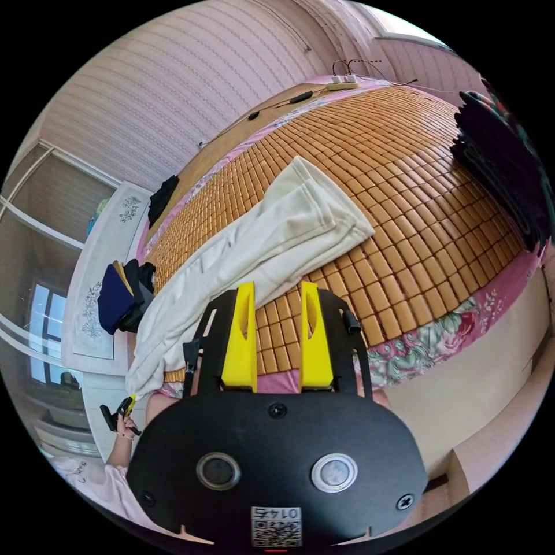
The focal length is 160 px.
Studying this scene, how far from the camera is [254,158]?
0.466 meters

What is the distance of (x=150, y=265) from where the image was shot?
60.8 centimetres

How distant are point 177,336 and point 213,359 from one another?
0.383 metres

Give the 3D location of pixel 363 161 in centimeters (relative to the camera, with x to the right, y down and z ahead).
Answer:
(17.0, -24.1, 24.0)

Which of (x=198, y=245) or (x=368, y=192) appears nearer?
(x=368, y=192)

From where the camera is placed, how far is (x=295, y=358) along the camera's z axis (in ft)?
0.706

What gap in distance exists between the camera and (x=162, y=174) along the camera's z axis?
119.9 centimetres

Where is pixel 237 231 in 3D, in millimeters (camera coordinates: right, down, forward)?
(-92, -118, 350)

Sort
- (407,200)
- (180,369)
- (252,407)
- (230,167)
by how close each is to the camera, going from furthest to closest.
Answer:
(230,167) > (180,369) > (407,200) > (252,407)

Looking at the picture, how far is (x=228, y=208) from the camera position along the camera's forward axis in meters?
0.432

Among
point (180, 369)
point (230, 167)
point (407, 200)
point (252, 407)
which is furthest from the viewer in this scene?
point (230, 167)

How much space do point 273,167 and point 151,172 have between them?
170.2 cm

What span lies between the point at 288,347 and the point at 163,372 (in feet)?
1.483

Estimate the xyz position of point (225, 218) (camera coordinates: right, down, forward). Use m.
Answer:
(-0.147, -0.182, 0.423)

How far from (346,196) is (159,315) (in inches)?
23.28

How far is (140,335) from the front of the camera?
19.69 inches

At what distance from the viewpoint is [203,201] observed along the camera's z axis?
568 mm

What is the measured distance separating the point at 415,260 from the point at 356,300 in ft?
0.320

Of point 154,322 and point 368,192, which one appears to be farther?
point 154,322

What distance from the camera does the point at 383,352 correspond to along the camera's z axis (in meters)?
0.163

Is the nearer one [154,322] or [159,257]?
[154,322]

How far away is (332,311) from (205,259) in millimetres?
380

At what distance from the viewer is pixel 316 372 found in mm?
61
